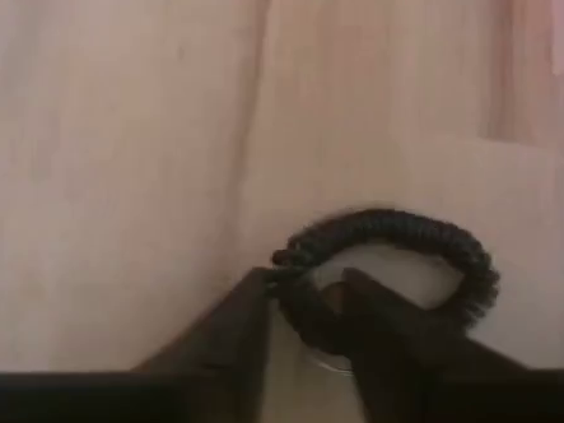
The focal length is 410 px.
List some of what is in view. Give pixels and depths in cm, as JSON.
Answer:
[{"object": "black spring keychain", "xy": [406, 233], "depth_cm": 9.7}]

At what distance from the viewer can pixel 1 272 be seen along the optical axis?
92 millimetres

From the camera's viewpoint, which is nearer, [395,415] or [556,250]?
[395,415]

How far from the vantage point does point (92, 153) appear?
0.327ft

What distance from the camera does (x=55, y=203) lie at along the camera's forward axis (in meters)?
0.097

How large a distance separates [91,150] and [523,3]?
124mm

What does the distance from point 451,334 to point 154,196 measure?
71 millimetres

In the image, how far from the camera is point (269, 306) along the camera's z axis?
3.75 inches

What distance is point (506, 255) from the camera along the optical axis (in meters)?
0.103

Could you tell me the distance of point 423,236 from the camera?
0.317ft

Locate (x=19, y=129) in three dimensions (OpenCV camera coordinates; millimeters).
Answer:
(-64, -20, 99)

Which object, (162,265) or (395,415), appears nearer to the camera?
(395,415)

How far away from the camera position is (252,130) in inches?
4.11

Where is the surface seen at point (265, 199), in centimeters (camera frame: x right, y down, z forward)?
(-0.4, -0.3, 9.9)

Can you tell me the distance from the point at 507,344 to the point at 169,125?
0.098 metres

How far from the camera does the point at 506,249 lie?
0.338 ft

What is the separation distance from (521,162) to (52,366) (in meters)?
0.125
